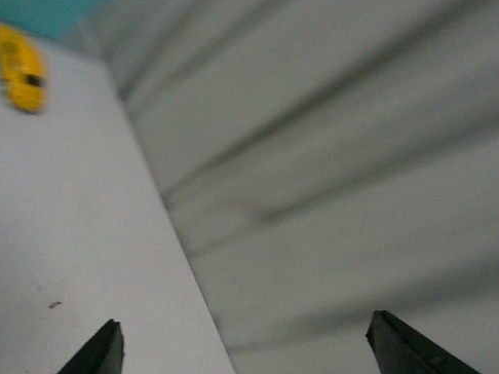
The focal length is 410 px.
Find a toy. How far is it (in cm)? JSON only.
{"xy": [18, 67], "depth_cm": 39.6}
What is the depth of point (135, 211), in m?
0.501
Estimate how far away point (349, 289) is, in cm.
42.6
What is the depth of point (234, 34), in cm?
44.1
